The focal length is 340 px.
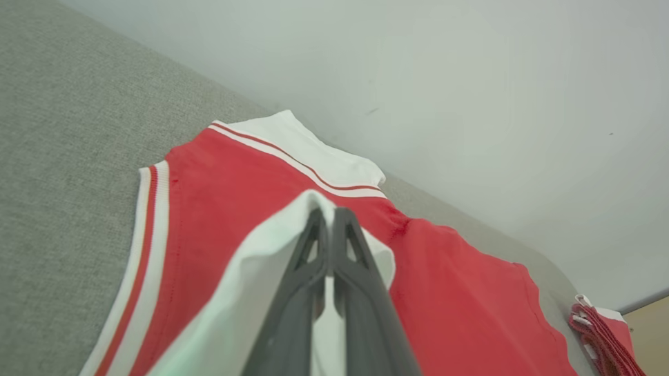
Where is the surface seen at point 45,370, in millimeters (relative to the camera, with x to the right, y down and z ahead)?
(-93, 59, 95)

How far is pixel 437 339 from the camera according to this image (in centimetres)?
22.1

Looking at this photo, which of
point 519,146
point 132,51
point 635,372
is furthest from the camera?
point 519,146

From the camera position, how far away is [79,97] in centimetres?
17.4

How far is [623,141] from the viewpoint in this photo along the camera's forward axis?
0.593 m

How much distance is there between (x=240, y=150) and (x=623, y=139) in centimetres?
69.4

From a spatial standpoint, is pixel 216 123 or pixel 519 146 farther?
pixel 519 146

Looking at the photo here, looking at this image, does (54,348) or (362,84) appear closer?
(54,348)

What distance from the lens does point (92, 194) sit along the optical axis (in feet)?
0.467

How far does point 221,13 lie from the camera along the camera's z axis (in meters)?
0.376

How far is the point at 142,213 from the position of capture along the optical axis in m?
0.151

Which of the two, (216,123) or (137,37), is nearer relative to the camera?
(216,123)

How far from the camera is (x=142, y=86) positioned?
0.702ft

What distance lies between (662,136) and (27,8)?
892 mm

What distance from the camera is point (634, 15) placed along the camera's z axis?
442 millimetres

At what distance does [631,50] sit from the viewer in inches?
18.69

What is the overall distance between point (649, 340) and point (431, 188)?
3.662ft

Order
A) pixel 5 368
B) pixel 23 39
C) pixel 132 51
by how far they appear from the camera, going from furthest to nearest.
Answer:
pixel 132 51 > pixel 23 39 > pixel 5 368

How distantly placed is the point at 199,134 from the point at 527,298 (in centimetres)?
37.6

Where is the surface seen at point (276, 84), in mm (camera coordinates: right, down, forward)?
(-75, -136, 441)

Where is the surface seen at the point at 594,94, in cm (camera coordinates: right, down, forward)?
(40.6, -14.5, 51.9)

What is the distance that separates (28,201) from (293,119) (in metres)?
0.228

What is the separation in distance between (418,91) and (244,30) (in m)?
0.244
